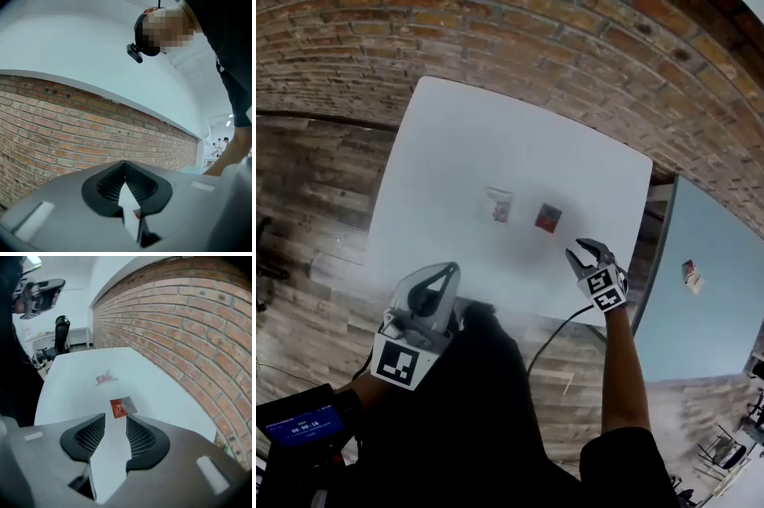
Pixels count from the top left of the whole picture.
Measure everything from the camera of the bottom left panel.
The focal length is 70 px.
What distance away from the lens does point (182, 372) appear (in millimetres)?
313

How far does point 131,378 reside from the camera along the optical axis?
0.310 metres

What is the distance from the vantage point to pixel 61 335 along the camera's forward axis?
0.792m

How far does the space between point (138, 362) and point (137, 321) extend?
337 millimetres

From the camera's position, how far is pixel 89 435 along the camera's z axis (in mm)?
70

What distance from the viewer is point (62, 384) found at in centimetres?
22.0

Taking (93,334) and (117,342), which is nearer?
(117,342)

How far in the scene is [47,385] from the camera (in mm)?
197

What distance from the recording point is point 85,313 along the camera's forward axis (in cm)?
166.3

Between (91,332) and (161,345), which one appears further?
(91,332)

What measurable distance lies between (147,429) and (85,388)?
0.229m

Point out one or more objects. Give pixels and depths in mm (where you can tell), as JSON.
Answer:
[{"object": "clear packet", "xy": [104, 377]}, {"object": "red packet", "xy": [120, 406], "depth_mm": 211}]

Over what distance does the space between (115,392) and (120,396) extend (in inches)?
0.79

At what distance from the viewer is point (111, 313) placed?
0.750 metres

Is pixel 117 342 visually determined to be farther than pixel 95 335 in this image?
No

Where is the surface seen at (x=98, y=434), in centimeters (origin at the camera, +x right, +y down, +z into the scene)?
(-3.8, 7.8, 9.1)

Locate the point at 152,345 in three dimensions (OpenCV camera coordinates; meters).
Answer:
(0.164, -0.225, 0.426)

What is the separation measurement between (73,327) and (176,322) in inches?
115.35
